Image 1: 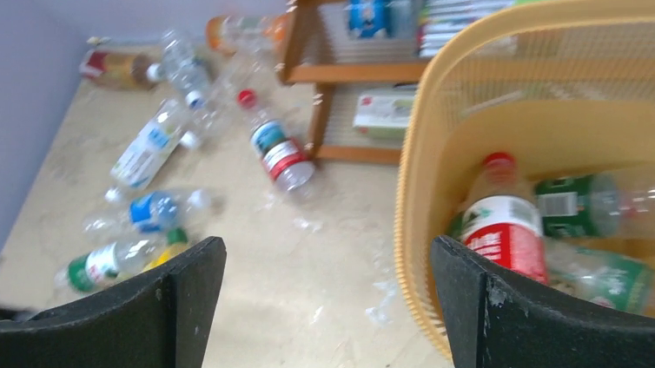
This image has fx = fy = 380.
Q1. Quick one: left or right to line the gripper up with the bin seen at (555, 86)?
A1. Right

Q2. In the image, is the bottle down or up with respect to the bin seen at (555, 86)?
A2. Down

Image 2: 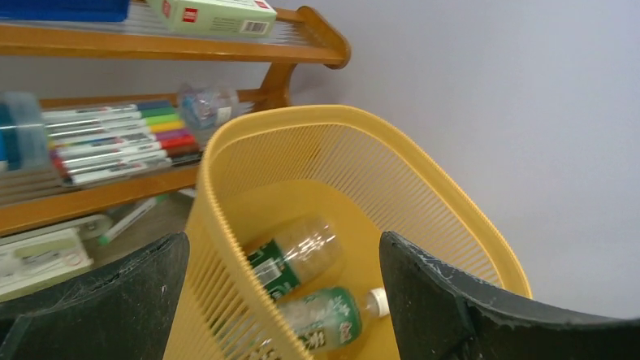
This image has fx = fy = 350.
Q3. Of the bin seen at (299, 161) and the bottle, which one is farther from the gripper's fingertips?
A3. The bottle

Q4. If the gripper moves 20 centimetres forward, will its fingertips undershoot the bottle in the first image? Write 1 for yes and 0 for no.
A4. 0

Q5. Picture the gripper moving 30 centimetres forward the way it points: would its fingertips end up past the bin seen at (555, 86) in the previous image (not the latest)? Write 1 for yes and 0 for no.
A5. 1

